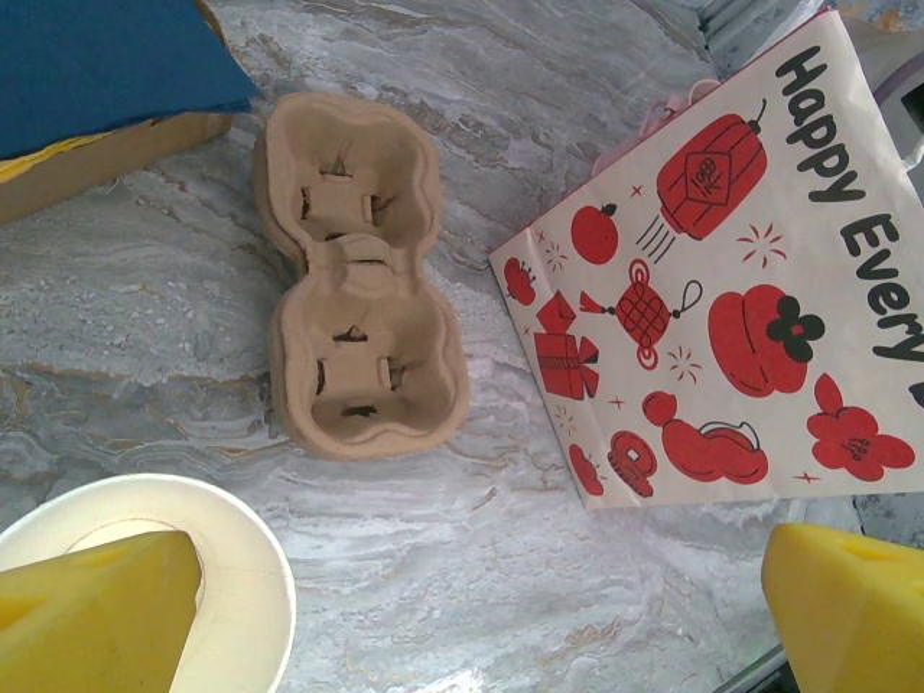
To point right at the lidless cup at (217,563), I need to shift 11.0 cm left and 11.5 cm down.
